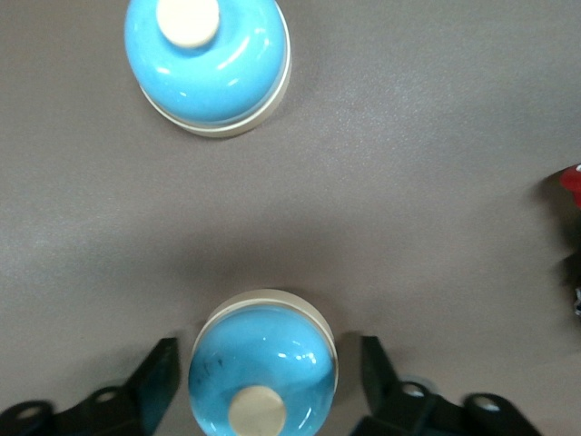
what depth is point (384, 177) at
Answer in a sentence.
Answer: Point (384, 177) is at a depth of 15.1 centimetres.
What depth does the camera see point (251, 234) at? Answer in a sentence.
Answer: Measured from the camera, point (251, 234) is 15.5 centimetres away.
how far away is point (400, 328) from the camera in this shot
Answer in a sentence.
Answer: The distance between the camera and point (400, 328) comes out to 15.7 centimetres.
